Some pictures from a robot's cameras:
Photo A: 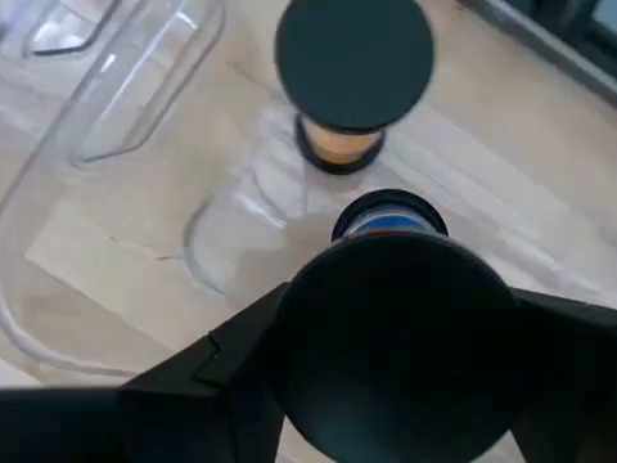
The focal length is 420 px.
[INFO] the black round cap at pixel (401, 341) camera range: 0.07 m
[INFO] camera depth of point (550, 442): 0.07 m
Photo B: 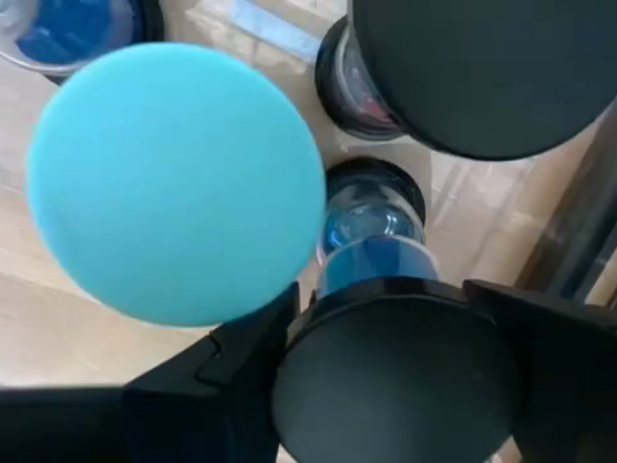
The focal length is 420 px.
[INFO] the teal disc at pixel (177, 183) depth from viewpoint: 0.06 m
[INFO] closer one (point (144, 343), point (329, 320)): Point (329, 320)
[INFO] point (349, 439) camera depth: 0.07 m
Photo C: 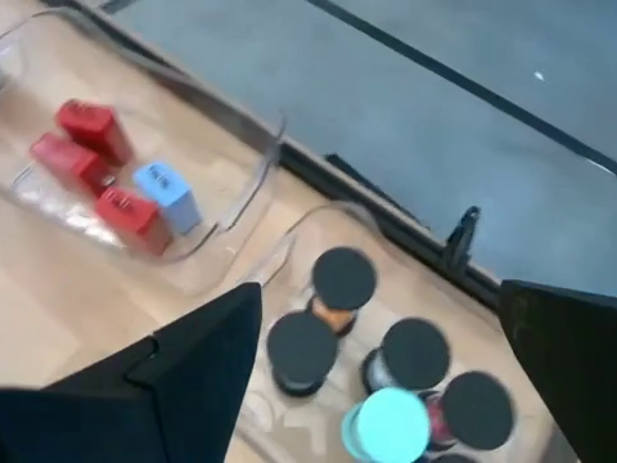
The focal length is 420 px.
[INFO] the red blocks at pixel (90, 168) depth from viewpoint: 0.39 m
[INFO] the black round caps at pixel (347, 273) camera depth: 0.29 m
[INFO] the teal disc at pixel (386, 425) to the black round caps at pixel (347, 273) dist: 0.10 m
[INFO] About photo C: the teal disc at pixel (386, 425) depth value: 0.25 m
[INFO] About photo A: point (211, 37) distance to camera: 0.22 m
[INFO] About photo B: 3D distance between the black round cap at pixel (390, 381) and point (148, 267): 0.04 m
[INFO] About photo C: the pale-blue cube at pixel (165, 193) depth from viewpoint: 0.36 m
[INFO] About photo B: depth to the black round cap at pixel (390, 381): 0.07 m
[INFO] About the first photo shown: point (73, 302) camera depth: 0.22 m
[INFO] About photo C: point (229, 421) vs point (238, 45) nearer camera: Point (229, 421)
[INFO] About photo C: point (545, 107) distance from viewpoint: 1.71 m
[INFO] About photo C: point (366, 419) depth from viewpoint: 0.25 m
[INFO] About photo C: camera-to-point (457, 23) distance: 1.89 m
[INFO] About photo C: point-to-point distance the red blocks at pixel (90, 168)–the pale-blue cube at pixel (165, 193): 0.08 m
